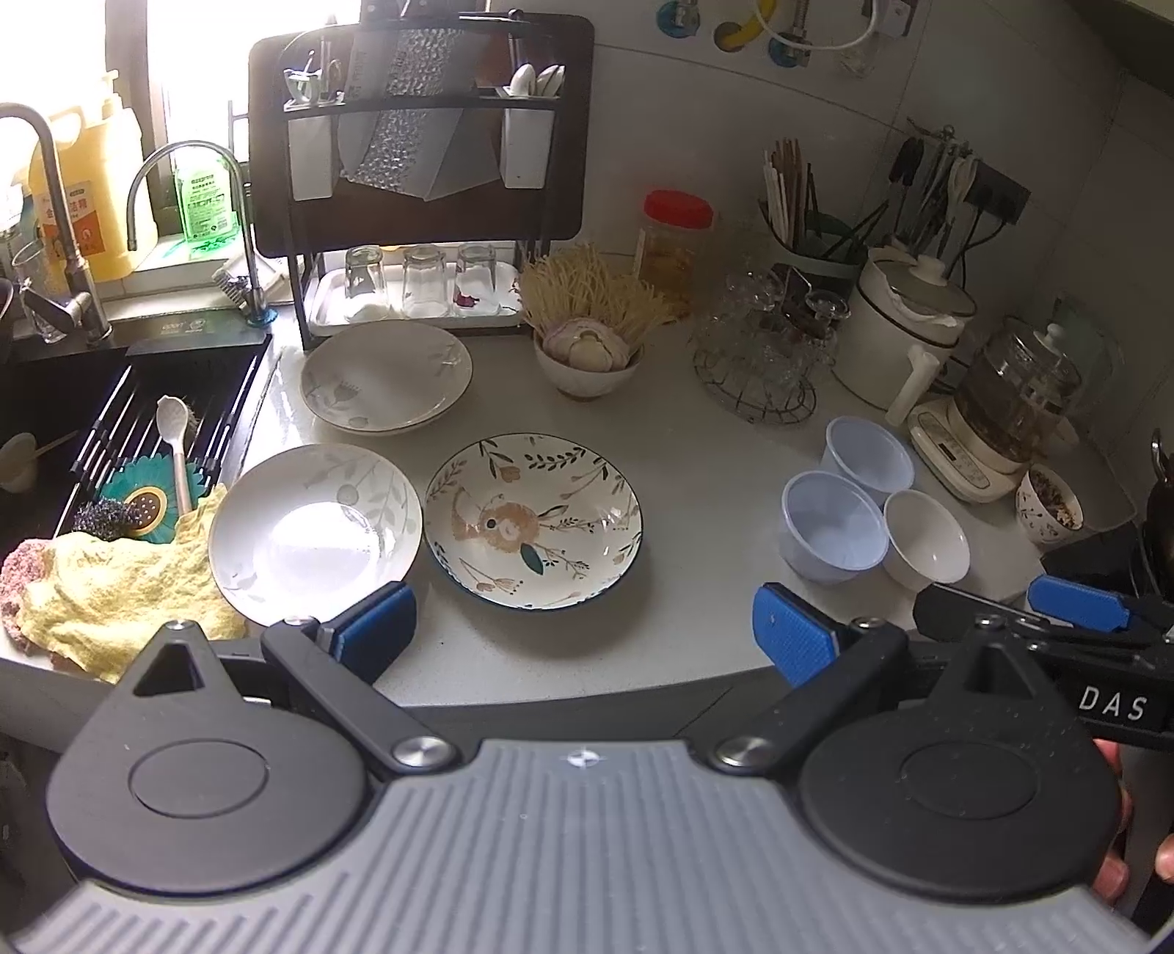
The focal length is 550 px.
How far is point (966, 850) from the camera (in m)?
0.035
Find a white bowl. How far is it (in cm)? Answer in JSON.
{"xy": [833, 538], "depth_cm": 52.4}
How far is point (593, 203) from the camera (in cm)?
70.5
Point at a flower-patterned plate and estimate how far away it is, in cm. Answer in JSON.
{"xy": [532, 521], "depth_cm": 47.9}
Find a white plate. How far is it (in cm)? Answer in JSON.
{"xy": [320, 525], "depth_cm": 44.3}
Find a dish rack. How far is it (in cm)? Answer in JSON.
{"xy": [213, 379], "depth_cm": 60.3}
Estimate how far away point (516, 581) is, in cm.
43.5
